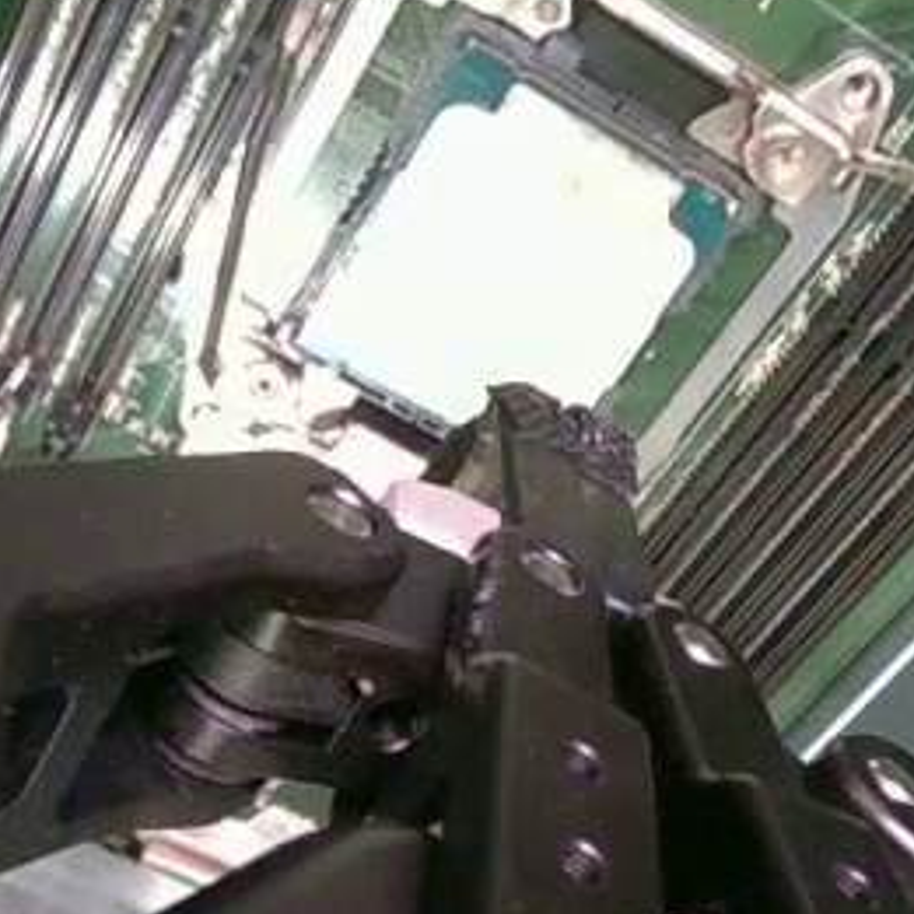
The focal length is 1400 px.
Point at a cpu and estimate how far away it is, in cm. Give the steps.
Pixel: (502, 250)
Edge pixels: (421, 409), (602, 138)
Size in pixels = √((602 - 421)² + (409 - 138)²) = 326 px
Real size ≈ 4.9 cm
Distance = focal length × real size / size in pixels = 1400 × 4.9 / 326 = 21.0 cm
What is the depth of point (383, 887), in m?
0.081
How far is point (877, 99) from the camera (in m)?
0.192
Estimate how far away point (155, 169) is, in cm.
20.2
